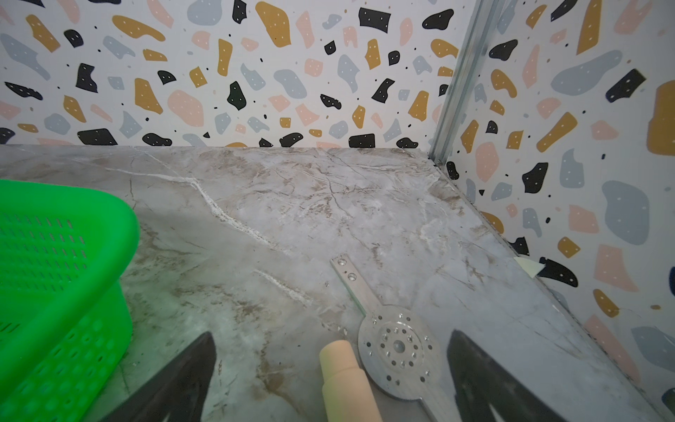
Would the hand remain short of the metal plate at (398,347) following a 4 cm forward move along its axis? yes
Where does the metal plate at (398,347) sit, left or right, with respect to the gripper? right
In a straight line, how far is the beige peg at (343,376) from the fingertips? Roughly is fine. 8 cm
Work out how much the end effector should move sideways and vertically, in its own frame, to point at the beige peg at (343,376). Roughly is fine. right 1 cm, down 7 cm
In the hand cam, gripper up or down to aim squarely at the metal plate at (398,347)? down
